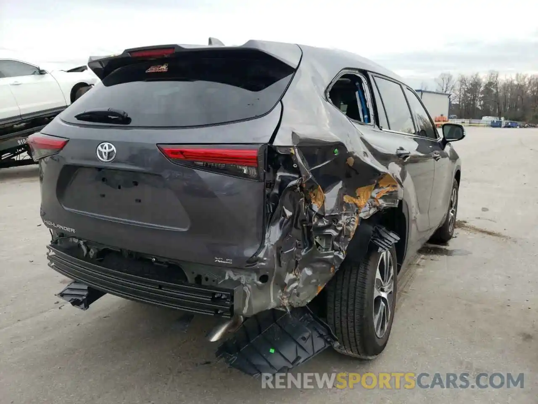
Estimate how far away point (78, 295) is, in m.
2.72
